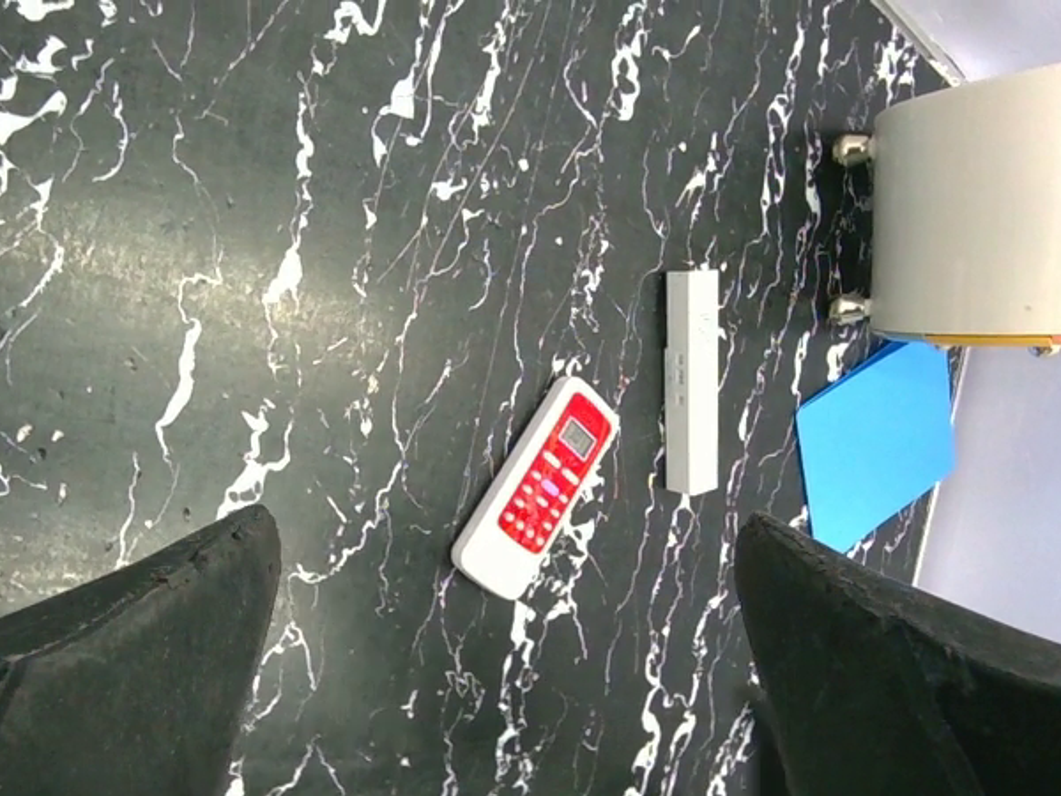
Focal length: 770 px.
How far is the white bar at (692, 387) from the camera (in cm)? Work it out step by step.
Real size ≈ 14.9 cm
Opposite edges: (692, 271), (692, 494)
Size in the image = 494 - 271 = 223 px
Distance from the camera = focal length × real size / size in the image = 770 × 14.9 / 223 = 51.4 cm
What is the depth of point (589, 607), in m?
0.512
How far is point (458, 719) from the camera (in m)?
0.458
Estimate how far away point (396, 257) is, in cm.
39.1
